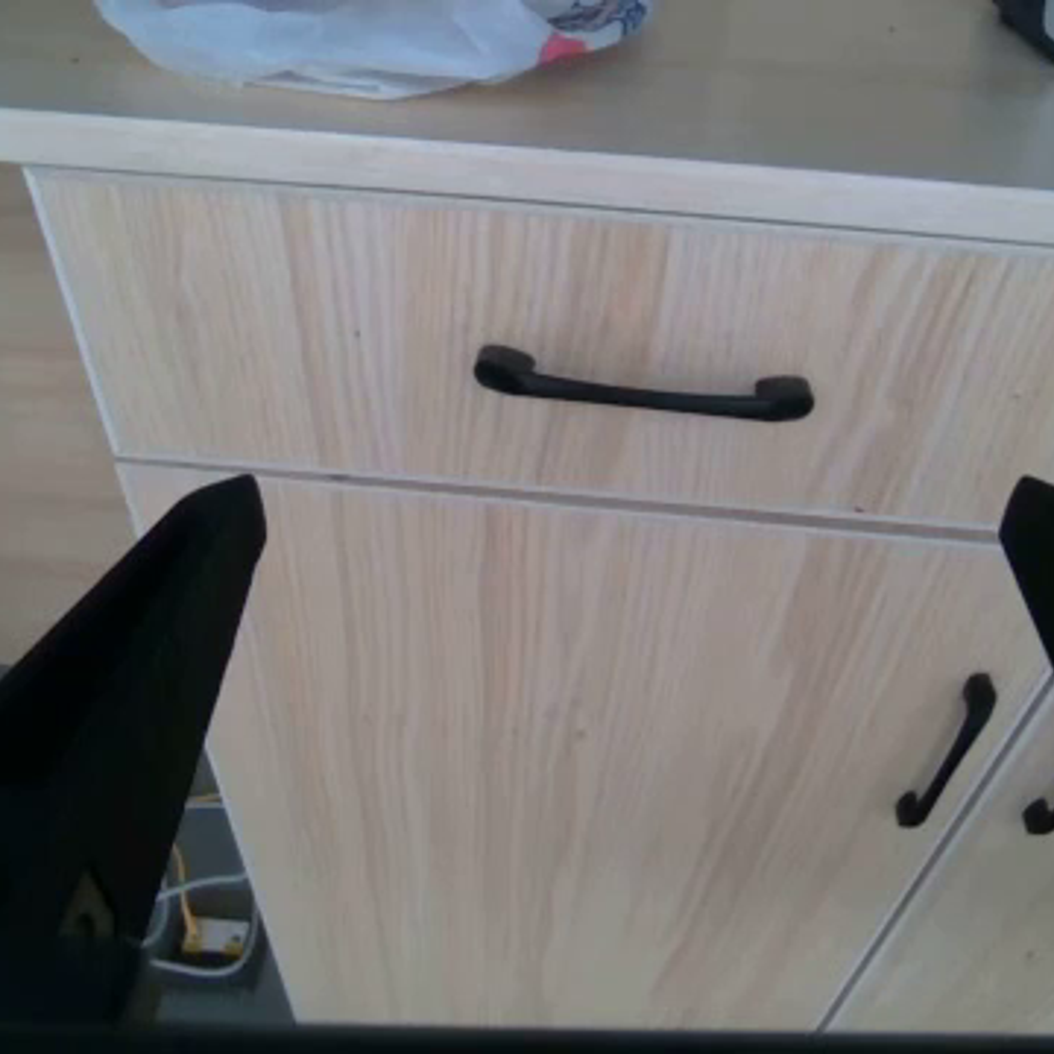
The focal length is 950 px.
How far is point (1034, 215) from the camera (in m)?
0.317
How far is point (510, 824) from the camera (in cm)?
61.7
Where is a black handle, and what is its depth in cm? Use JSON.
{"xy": [976, 692], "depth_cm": 48.2}
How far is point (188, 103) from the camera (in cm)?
32.3
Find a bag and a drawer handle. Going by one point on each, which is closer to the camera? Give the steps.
Bag: pixel (379, 48), depth ≈ 31.4 cm
Drawer handle: pixel (507, 376), depth ≈ 35.9 cm
Depths: 31.4 < 35.9
Closer to the camera: bag
